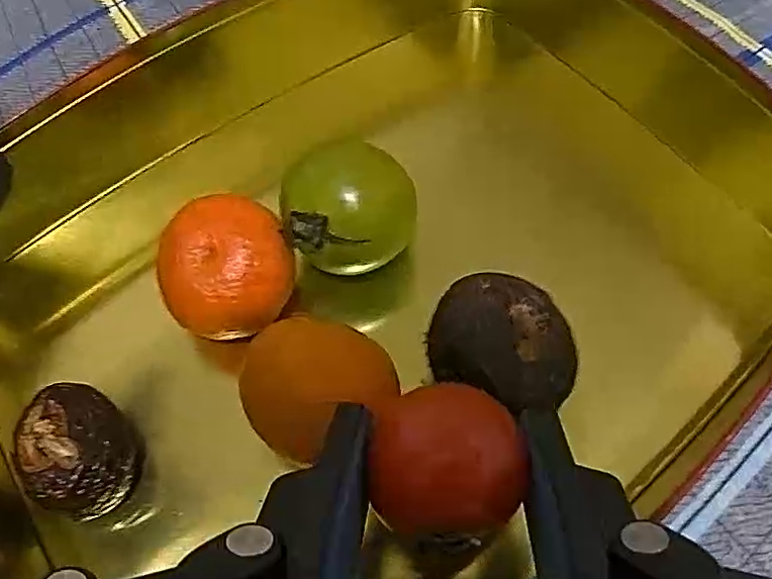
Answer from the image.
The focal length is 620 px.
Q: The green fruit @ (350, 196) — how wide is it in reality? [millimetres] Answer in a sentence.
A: To fit around the green fruit @ (350, 196), the fingers should spread 33 mm.
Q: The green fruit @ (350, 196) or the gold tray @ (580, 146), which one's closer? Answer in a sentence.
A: Out of the gold tray @ (580, 146) and the green fruit @ (350, 196), closest to the camera is the green fruit.
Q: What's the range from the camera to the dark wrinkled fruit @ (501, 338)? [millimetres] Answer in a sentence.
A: The z-distance from the camera to the dark wrinkled fruit @ (501, 338) is 136 mm.
